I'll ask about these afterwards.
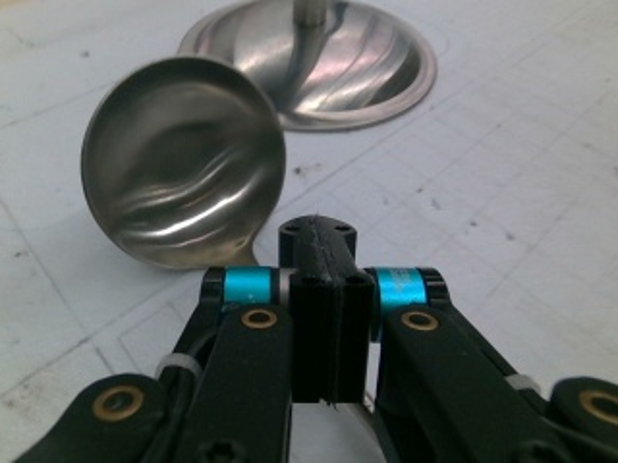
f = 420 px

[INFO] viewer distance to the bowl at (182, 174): 5.3 inches
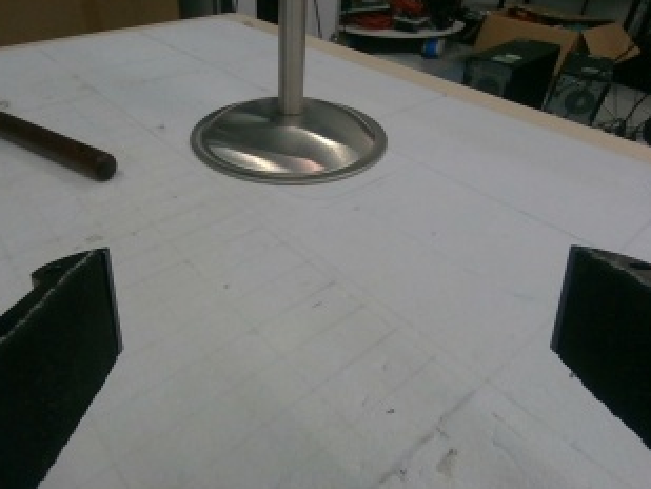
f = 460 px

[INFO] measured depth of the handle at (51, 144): 11.5 inches
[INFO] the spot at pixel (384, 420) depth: 6.5 inches
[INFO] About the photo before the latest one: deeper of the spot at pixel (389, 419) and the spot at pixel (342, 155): The spot at pixel (342, 155)
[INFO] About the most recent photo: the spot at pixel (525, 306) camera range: 8.6 inches
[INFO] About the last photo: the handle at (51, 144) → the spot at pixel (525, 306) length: 11.8 inches
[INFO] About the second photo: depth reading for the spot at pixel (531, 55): 66.4 inches
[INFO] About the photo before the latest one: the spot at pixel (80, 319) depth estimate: 5.2 inches
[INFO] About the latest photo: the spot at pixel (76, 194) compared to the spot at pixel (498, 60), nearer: The spot at pixel (76, 194)
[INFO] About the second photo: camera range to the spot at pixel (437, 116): 15.5 inches
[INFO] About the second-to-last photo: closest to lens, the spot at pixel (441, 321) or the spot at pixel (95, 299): The spot at pixel (441, 321)
